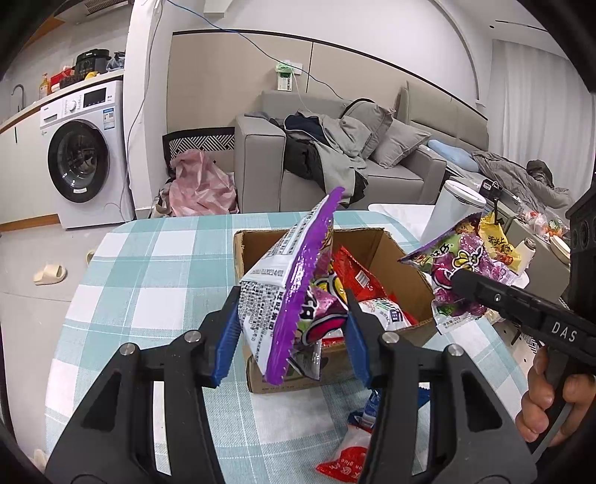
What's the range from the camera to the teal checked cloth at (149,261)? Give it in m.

0.452 m

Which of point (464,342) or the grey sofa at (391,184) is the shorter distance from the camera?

Point (464,342)

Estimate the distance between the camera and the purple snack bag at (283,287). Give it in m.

0.099 m

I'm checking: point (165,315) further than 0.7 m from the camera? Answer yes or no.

No

